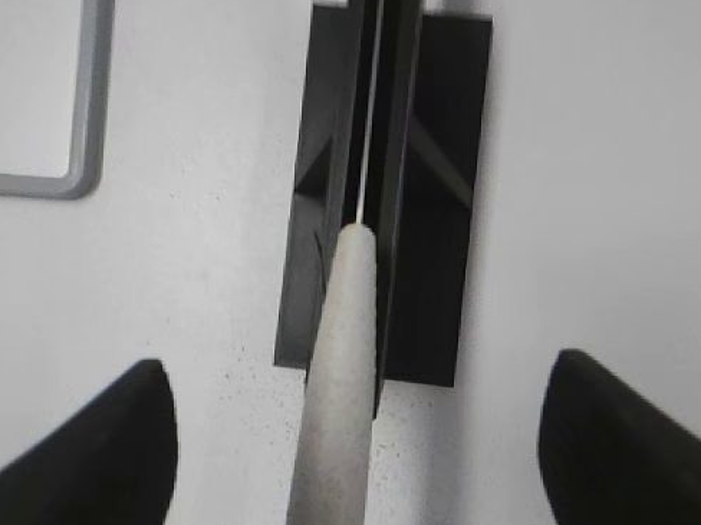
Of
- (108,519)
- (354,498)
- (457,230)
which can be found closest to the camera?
(108,519)

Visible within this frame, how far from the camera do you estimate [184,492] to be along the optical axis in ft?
1.02

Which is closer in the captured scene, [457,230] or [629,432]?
[629,432]

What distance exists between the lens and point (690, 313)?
0.30 meters

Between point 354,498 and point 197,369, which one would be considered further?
point 197,369

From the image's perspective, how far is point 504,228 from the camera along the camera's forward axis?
0.30 metres

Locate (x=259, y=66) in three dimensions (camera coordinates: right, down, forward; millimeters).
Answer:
(-40, -87, 314)

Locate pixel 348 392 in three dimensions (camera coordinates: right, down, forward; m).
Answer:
(0.000, 0.030, 0.164)

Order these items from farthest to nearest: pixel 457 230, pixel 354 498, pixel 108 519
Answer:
pixel 457 230 > pixel 354 498 > pixel 108 519

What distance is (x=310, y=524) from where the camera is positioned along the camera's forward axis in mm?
160

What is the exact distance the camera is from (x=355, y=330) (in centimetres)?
16.6

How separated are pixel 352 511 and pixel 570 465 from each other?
0.235ft

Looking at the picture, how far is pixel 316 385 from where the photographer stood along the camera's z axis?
166mm

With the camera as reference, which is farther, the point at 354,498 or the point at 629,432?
the point at 354,498

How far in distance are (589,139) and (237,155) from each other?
0.15 m

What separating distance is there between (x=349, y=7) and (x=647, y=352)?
19.9cm

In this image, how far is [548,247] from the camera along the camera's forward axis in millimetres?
301

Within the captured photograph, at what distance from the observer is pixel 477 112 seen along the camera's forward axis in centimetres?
30.1

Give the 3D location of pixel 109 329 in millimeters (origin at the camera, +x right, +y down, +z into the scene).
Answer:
(-106, 30, 316)

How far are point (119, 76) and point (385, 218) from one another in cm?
19.2

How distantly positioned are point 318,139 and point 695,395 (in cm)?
19.4

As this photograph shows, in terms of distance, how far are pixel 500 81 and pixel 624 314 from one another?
11.3cm

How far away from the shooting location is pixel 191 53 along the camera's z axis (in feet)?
1.03
